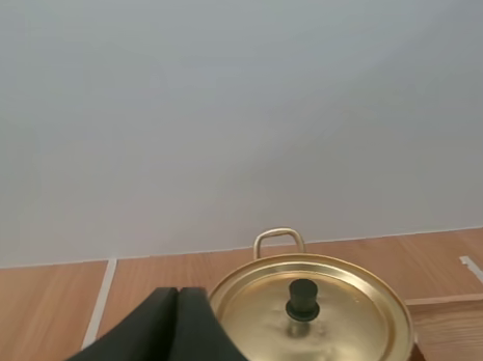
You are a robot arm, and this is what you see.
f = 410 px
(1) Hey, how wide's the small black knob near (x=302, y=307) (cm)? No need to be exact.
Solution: 2 centimeters.
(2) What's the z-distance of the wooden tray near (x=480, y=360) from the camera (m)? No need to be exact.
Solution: 0.36 meters.
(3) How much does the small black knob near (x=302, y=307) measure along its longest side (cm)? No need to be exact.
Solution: 3 centimeters.
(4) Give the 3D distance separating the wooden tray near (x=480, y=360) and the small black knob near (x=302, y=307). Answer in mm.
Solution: 179 millimeters.
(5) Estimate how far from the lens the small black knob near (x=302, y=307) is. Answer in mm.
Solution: 326 millimeters.
